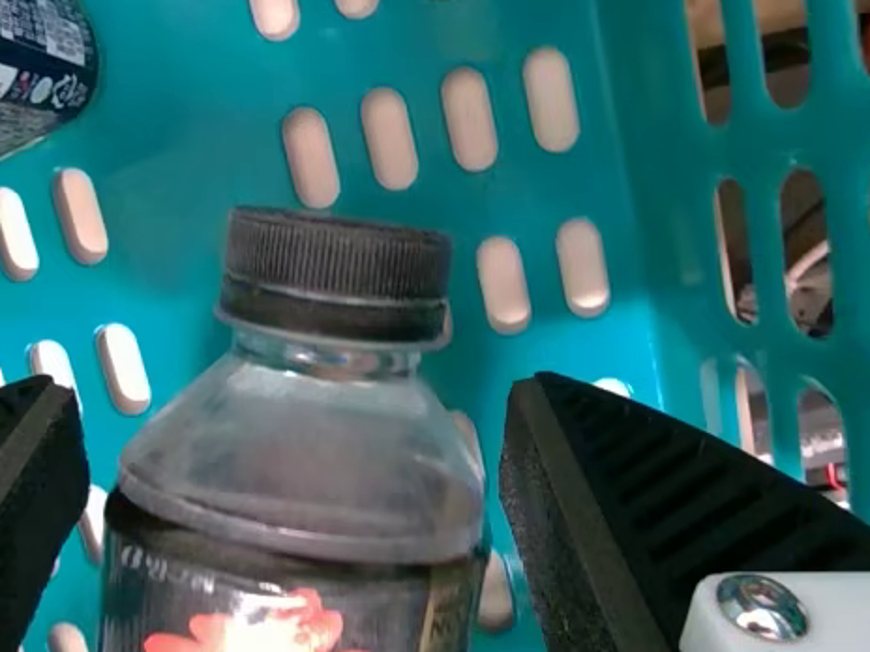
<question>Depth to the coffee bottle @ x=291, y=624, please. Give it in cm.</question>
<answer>10.6</answer>
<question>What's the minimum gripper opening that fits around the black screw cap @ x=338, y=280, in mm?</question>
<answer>19</answer>
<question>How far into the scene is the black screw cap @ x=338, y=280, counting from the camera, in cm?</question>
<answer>11.4</answer>
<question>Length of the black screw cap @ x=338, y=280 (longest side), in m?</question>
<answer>0.038</answer>
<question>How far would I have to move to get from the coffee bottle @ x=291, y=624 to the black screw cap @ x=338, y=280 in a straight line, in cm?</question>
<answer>5.2</answer>
